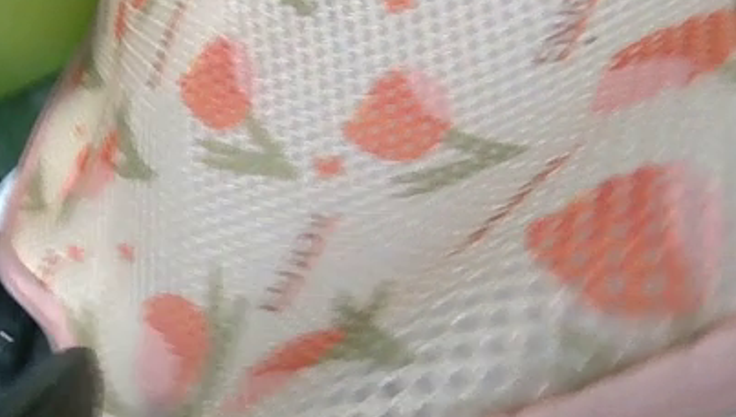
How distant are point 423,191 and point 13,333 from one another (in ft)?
0.974

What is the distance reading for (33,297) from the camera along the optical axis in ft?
0.666

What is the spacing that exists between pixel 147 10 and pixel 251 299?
100 mm

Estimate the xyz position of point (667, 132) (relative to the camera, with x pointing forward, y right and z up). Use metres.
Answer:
(0.122, 0.042, 0.010)

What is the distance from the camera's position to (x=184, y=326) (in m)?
0.155

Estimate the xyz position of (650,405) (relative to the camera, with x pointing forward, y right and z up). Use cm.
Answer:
(9.4, 3.2, -2.3)

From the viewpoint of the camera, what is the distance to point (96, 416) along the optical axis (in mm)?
107

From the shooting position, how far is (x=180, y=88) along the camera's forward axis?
0.584ft

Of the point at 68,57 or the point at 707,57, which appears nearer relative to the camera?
the point at 707,57

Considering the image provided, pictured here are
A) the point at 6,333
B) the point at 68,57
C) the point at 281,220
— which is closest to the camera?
the point at 281,220

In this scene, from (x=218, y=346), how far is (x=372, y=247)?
3.5 centimetres

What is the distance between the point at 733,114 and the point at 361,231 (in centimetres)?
5.9

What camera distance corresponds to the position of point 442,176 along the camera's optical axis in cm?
14.4

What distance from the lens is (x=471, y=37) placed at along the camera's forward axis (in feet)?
0.504

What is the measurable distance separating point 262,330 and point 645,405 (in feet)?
0.227

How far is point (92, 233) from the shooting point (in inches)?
7.37

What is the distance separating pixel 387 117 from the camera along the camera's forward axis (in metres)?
0.152

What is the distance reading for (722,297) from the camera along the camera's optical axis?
3.97 inches

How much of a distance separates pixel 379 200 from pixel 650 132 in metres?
0.045

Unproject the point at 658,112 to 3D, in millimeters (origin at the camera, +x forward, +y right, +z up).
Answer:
(127, 42, 14)

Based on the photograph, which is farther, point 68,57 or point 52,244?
point 68,57

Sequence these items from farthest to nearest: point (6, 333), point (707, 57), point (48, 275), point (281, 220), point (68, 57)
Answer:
point (6, 333)
point (68, 57)
point (48, 275)
point (281, 220)
point (707, 57)

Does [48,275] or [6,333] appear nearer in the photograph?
[48,275]
